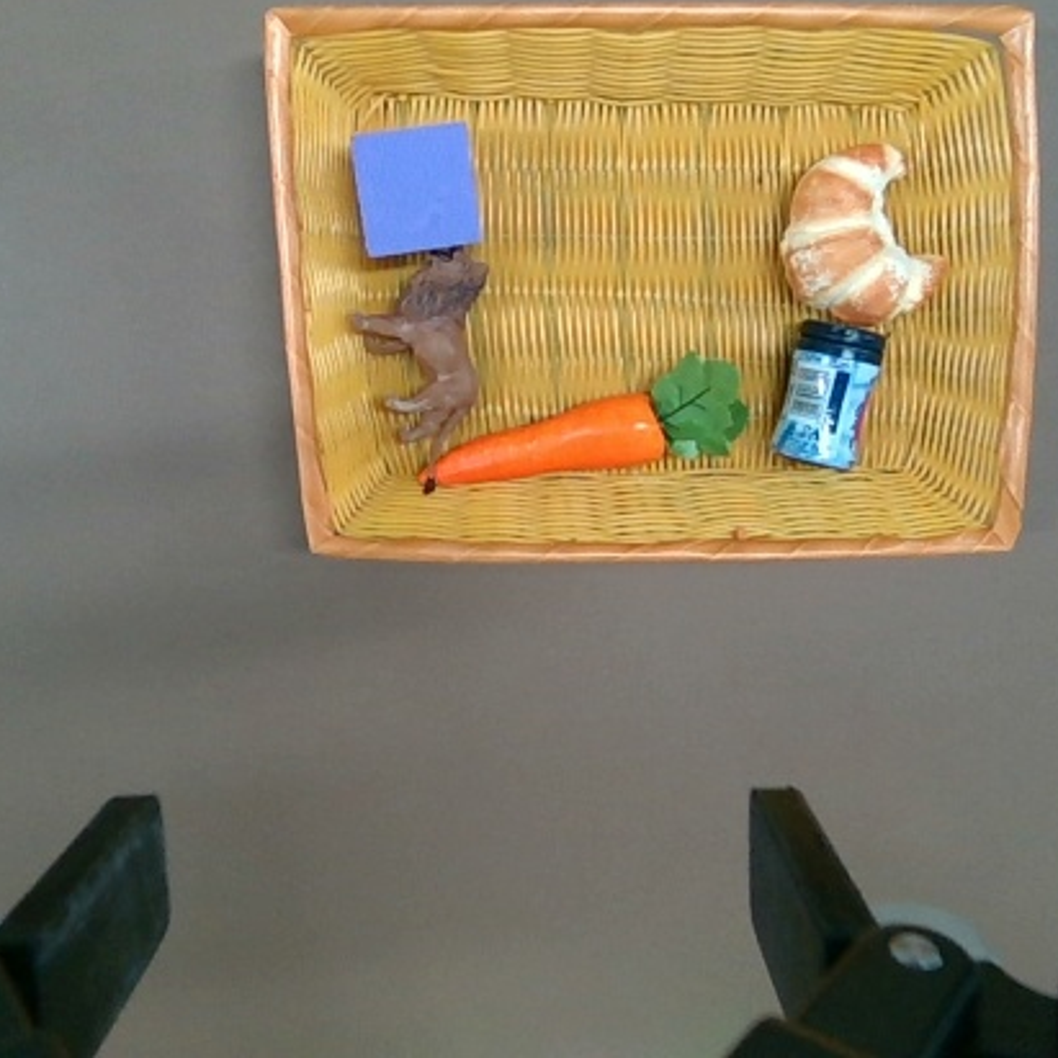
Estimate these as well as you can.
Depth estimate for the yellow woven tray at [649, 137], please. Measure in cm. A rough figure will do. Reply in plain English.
The distance between the lens and the yellow woven tray at [649, 137] is 56cm.
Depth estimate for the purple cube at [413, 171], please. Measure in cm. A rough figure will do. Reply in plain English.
The distance between the lens and the purple cube at [413, 171] is 50cm.
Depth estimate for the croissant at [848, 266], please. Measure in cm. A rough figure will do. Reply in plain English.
The distance between the lens and the croissant at [848, 266] is 53cm.
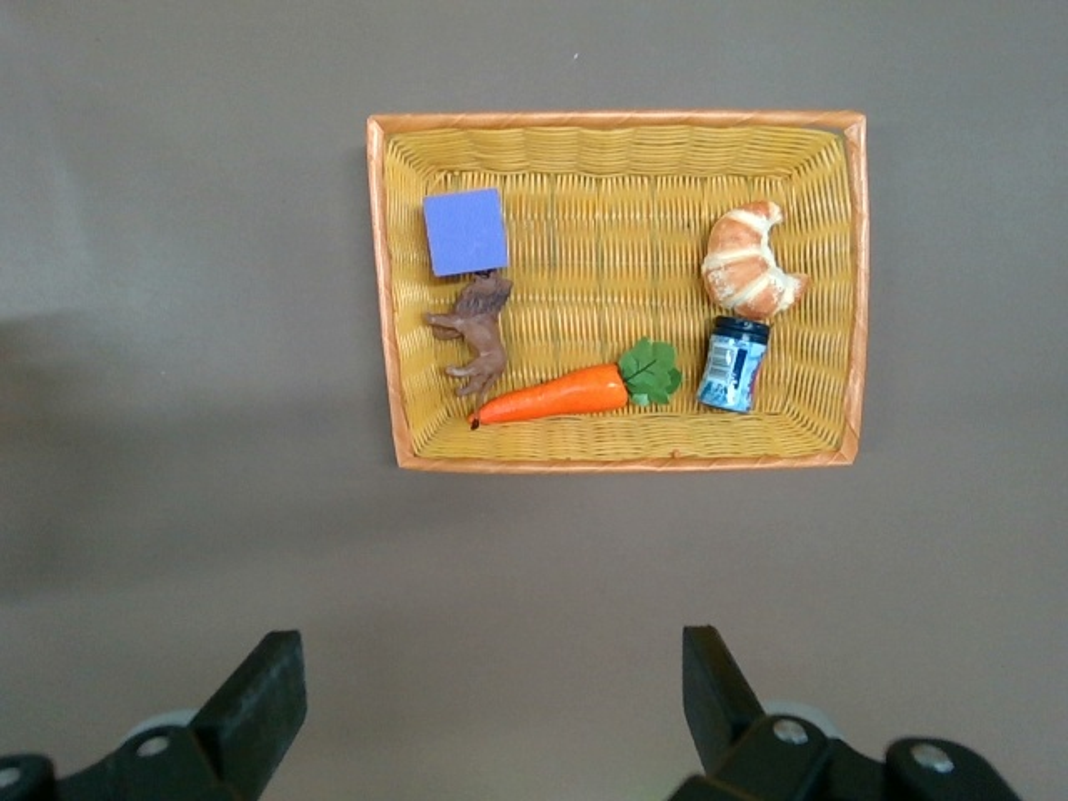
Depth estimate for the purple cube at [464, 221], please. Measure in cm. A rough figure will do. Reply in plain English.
The distance between the lens and the purple cube at [464, 221] is 50cm.
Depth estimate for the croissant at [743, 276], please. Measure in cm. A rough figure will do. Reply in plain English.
The distance between the lens and the croissant at [743, 276] is 53cm.
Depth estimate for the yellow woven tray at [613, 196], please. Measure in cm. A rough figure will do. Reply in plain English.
The distance between the lens and the yellow woven tray at [613, 196] is 56cm.
